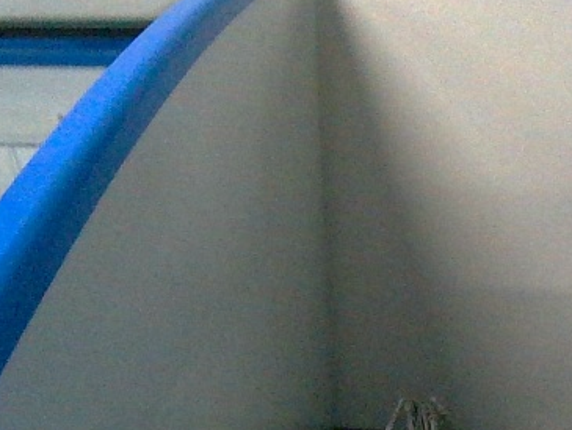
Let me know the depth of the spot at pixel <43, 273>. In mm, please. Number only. 225
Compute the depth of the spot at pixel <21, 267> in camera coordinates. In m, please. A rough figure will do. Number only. 0.22
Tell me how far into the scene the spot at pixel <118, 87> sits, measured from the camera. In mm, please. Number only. 299
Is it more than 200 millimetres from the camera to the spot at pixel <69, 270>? yes
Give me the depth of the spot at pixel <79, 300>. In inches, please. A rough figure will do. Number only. 10
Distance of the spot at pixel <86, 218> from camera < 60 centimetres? yes
